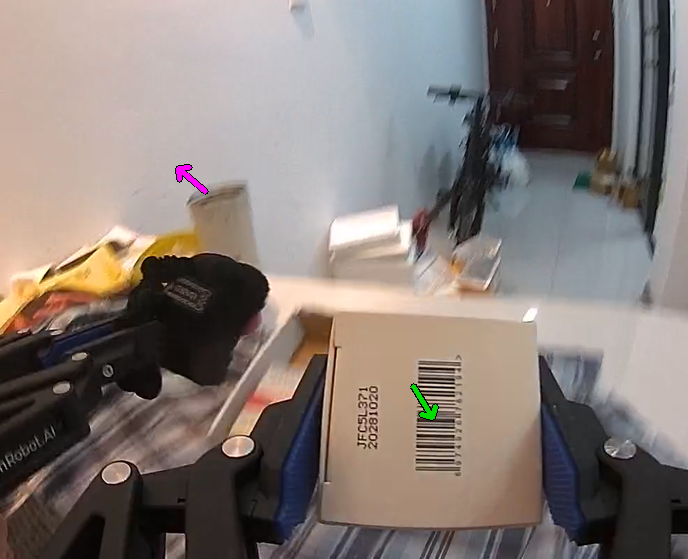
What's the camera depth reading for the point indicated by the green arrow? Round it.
0.1 m
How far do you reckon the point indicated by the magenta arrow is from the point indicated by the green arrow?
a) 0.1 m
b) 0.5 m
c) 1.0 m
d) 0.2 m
c
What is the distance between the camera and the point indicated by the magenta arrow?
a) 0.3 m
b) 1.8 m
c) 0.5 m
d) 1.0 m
d
